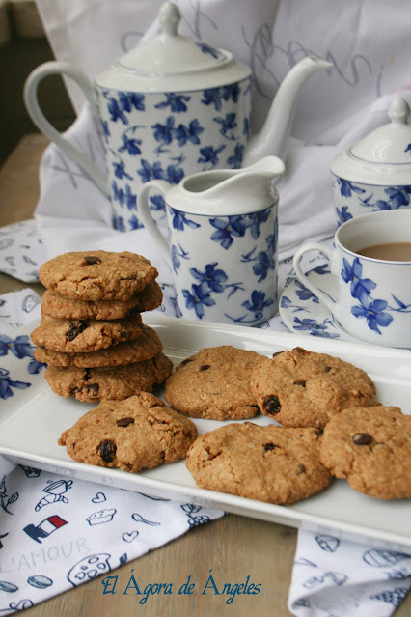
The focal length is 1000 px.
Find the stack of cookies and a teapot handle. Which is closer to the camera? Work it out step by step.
Stack of cookies: at (99, 326), depth: about 53.3 cm
Teapot handle: at (49, 127), depth: about 73.5 cm
Depths: 53.3 < 73.5
Closer to the camera: stack of cookies
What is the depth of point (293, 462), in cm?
48.3
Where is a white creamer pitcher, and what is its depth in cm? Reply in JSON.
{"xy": [221, 241], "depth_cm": 60.3}
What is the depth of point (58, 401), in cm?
56.1
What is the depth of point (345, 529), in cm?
45.6
